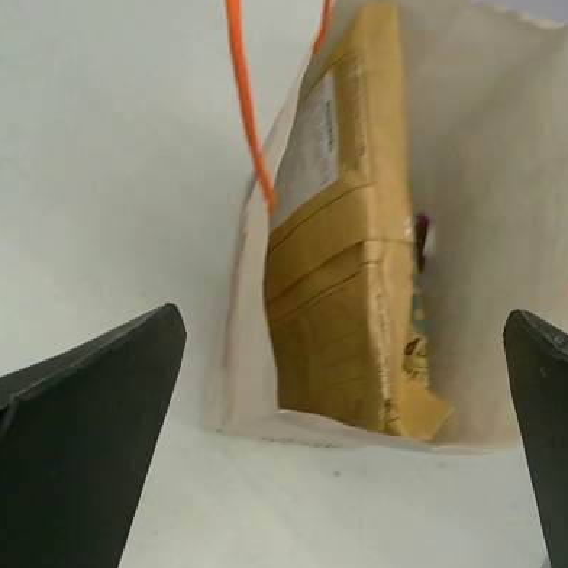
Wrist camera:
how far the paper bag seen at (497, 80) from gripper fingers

My estimate: 8.6 in.

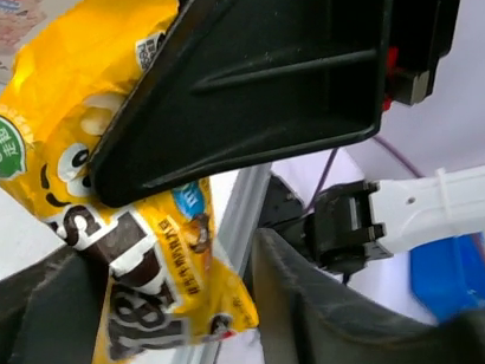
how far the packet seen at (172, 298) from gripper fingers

My estimate: 0.9 in.

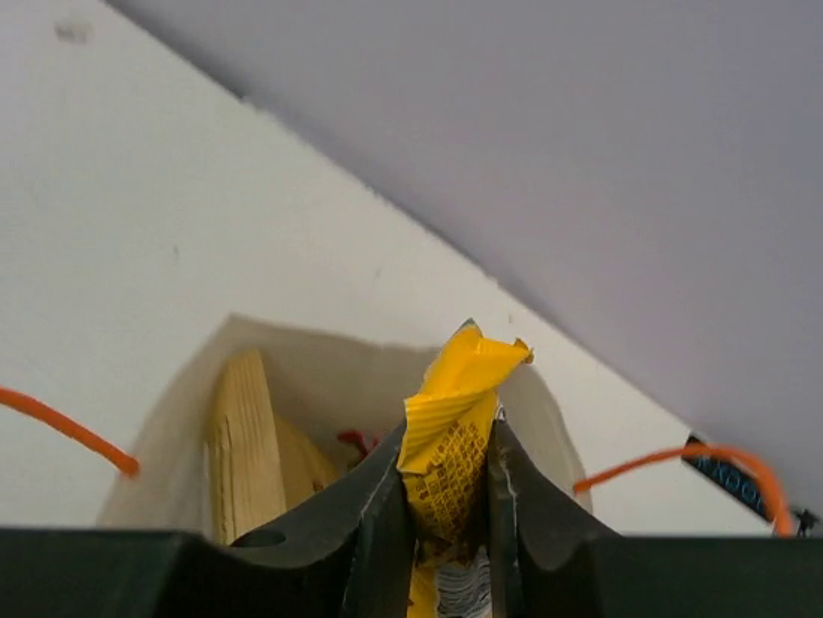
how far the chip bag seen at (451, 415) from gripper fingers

My estimate: 1.2 in.

